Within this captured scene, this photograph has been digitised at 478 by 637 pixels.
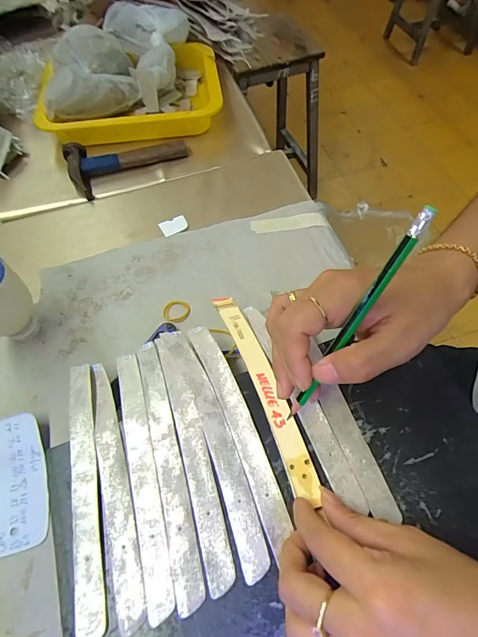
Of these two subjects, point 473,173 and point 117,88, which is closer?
point 117,88

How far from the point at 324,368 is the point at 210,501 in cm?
12.4

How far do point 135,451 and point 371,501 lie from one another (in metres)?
0.17

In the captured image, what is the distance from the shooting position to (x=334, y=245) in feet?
1.39

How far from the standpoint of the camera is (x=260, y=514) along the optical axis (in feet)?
0.83

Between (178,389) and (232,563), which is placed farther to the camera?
(178,389)

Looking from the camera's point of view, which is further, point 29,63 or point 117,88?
point 29,63

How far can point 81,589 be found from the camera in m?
0.24

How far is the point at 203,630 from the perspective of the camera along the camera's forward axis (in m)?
0.23

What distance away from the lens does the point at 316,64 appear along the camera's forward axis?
3.517 ft

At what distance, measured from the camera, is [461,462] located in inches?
10.49

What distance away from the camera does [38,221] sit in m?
0.47

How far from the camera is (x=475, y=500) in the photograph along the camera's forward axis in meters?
0.26

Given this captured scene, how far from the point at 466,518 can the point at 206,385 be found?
0.20 meters

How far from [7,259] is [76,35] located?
32.8 centimetres

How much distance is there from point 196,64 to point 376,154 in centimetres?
123.3

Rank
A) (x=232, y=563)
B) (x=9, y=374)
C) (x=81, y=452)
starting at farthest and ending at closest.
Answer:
(x=9, y=374)
(x=81, y=452)
(x=232, y=563)

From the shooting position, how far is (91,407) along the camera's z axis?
29.6 centimetres

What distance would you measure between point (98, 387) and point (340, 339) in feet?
0.68

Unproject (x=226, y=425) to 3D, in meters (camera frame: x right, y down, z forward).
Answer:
(-0.009, 0.080, 0.282)

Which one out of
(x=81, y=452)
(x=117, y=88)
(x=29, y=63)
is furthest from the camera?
(x=29, y=63)

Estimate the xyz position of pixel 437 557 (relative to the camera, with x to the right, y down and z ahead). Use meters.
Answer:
(0.100, 0.121, 0.192)

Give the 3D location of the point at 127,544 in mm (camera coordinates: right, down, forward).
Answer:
(-72, 147, 247)
